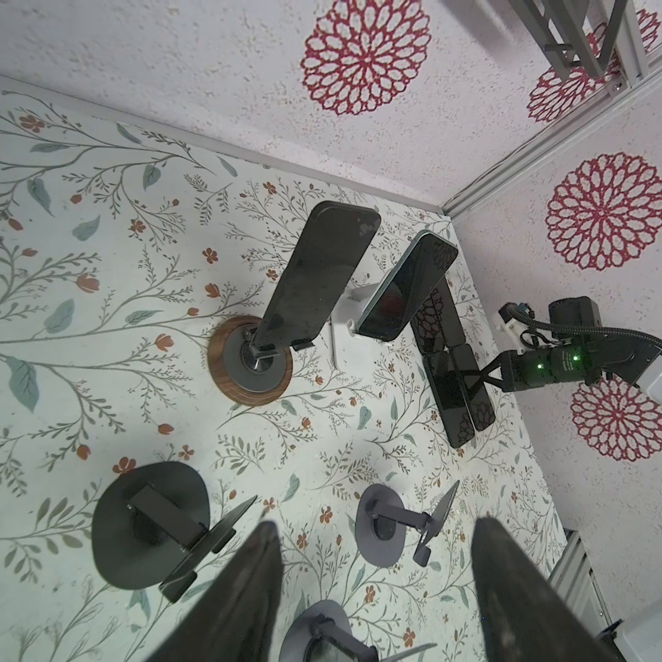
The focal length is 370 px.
what in-plane offset gets the end effector aligned with the black phone at pixel <341, 226> in the wrist cam view Needs 27 millimeters left and 25 millimeters up to point at the black phone at pixel <341, 226>.
what sideways move puts the gripper in line with the dark round phone stand at pixel <150, 536>? For the dark round phone stand at pixel <150, 536>: 176 millimeters left.
How deep is the black phone at pixel <341, 226> relative to the fingertips, in the gripper's pointing direction? Something like 226 millimeters.
What's the forward offset of the dark round phone stand at pixel <150, 536> from the fingertips along the tool axis? Estimated 129 millimeters.
